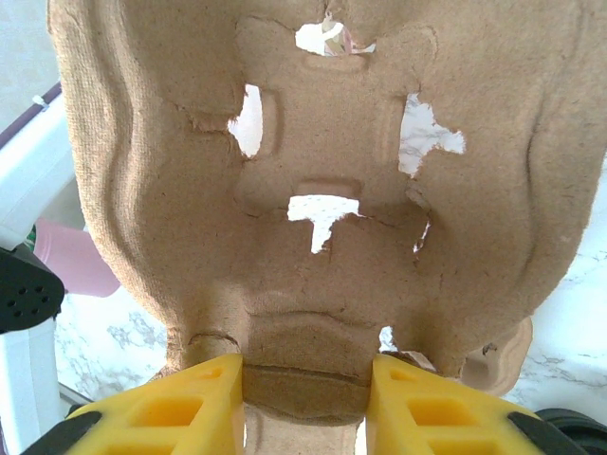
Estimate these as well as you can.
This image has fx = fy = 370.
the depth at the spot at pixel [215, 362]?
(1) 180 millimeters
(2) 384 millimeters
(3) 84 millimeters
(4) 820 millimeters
3
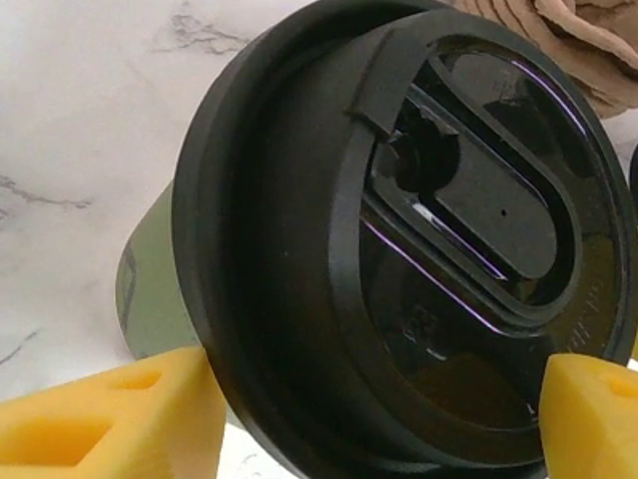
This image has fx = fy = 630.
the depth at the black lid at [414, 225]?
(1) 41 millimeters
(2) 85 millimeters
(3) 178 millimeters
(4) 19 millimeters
2
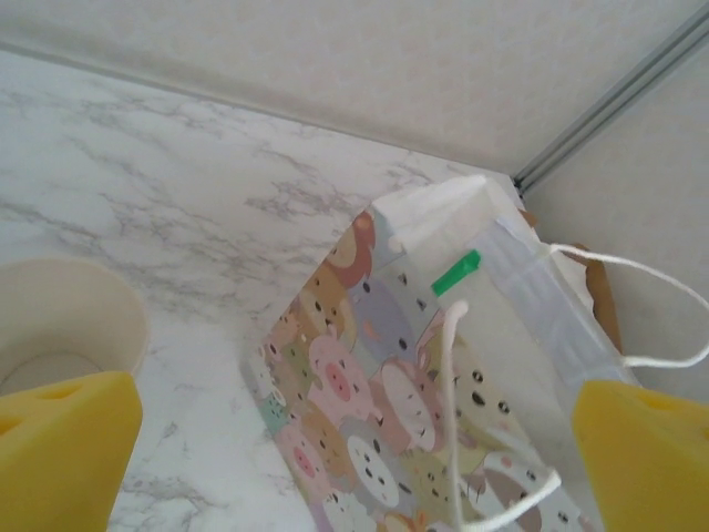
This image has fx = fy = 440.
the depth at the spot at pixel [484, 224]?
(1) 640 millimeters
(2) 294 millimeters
2
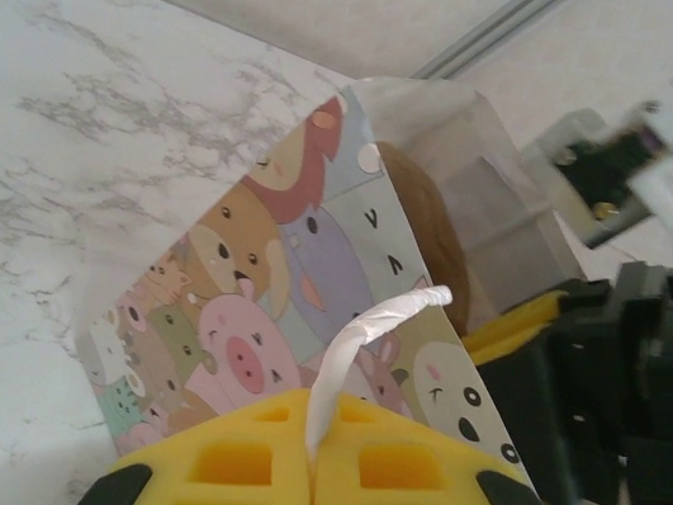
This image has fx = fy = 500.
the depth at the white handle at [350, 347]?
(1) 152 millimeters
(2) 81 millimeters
2
